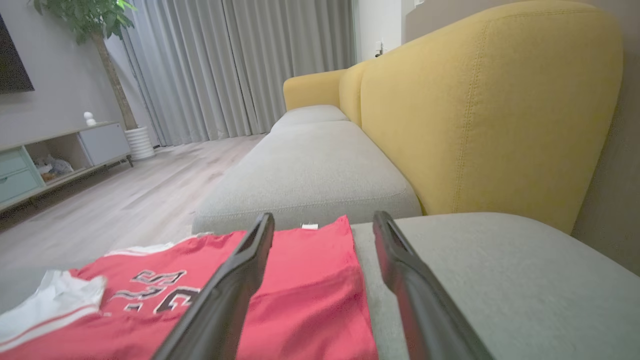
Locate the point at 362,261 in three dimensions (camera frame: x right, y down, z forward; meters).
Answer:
(0.050, 0.074, 0.294)

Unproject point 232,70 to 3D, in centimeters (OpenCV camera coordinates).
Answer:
(-116.1, -170.5, 320.9)

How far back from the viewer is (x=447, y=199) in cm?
51.4

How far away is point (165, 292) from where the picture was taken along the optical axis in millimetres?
276

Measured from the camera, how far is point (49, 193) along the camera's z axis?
83.12 inches

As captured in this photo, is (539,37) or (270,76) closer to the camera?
(539,37)

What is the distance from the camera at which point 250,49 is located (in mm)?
3118

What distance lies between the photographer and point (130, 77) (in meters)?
3.14

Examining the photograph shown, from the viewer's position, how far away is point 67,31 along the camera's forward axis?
90.37 inches

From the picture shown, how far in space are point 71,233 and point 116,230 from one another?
12.00 inches

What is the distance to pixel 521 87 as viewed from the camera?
389 millimetres

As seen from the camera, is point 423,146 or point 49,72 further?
point 49,72

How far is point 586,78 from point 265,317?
1.946ft

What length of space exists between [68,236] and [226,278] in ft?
6.09

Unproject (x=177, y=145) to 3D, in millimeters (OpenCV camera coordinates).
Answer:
(-2096, -792, 3572)

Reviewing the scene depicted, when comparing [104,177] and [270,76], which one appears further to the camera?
[270,76]

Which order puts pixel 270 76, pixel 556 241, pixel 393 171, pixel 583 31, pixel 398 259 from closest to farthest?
pixel 398 259
pixel 556 241
pixel 583 31
pixel 393 171
pixel 270 76

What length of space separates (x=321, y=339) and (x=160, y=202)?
174.6cm

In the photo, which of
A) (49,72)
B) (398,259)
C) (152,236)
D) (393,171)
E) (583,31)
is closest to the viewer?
(398,259)

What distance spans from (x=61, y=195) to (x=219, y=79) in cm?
217.0

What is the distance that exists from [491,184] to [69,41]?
3755 mm

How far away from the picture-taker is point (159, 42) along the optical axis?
120.25 inches

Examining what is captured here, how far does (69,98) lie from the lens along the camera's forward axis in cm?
228.0
